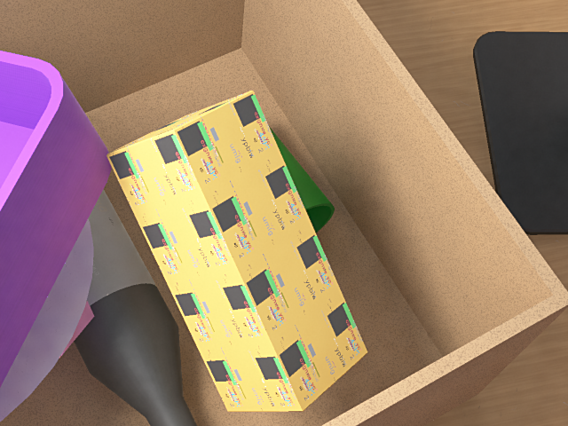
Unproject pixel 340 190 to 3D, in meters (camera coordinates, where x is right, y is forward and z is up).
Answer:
(0.050, 0.833, 0.020)

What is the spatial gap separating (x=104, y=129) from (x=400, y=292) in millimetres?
304

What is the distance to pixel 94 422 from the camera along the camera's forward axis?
73.9 cm

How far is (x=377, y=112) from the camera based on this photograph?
0.69 m

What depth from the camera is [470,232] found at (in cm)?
64.5

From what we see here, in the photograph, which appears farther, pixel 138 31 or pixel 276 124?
pixel 276 124

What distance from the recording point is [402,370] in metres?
0.78

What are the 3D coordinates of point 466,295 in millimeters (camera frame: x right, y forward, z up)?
(135, 695, -61)

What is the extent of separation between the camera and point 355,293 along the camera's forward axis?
806 millimetres

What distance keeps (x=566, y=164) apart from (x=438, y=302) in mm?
221

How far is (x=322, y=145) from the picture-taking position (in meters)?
0.82

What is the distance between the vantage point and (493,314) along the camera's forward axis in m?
0.67

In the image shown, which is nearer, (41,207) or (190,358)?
(41,207)

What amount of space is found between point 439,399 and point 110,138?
0.38 meters

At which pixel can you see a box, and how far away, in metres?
[240, 256], 0.573 metres

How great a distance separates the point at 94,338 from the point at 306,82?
0.28 m

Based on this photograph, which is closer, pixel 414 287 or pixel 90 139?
pixel 90 139

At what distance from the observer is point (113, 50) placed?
80.2cm
